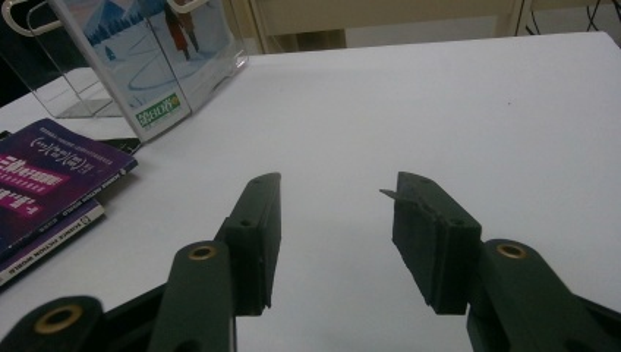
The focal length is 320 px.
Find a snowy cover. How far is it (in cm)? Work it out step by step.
Position in the image: (106, 25)
Endpoints: (97, 72), (154, 35)
Apparent span = sqrt((154 - 97)^2 + (72 - 35)^2) = 68 px
Physical span: about 6.2 cm
Distance = focal length * physical span / apparent span = 320 * 6.2 / 68 = 29.2 cm
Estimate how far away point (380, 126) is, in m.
0.27
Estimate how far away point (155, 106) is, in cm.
32.1
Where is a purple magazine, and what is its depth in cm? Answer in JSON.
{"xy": [59, 166], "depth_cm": 27.7}
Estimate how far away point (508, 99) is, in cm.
25.9
